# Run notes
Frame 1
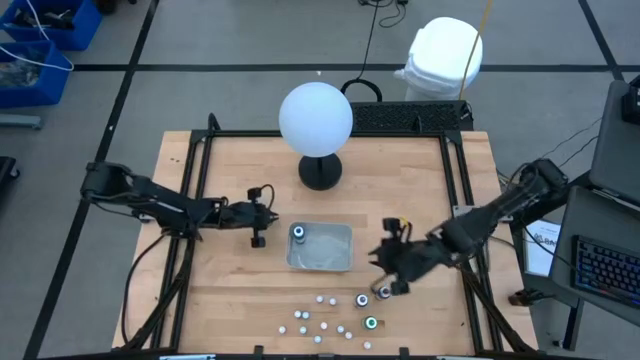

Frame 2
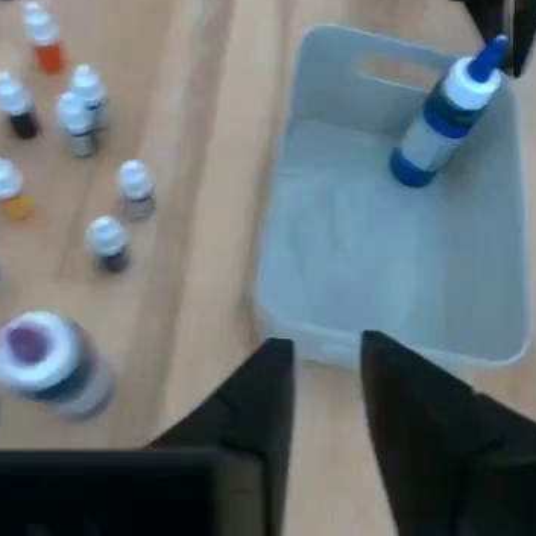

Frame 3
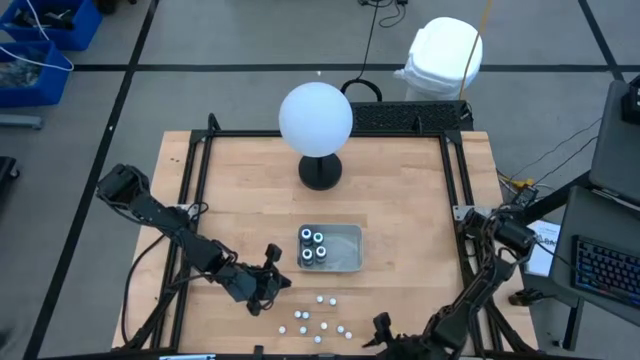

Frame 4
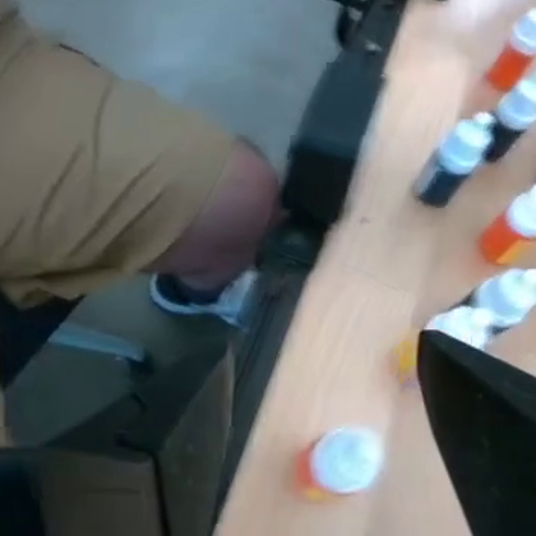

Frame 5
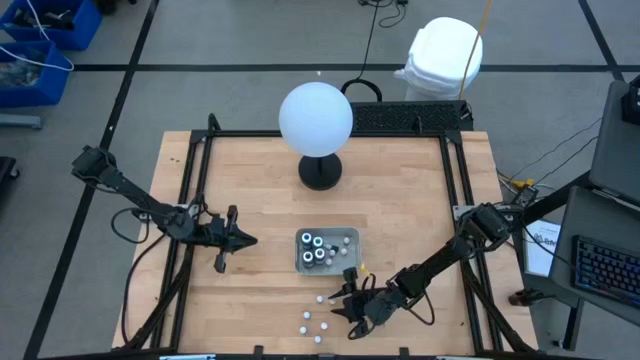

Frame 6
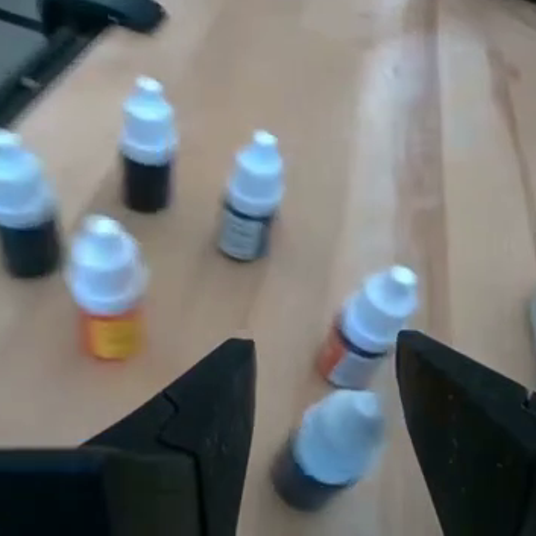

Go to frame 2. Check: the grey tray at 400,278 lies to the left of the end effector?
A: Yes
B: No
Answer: B: No
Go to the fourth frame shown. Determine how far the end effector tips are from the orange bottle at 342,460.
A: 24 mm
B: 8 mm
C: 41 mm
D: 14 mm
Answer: C: 41 mm
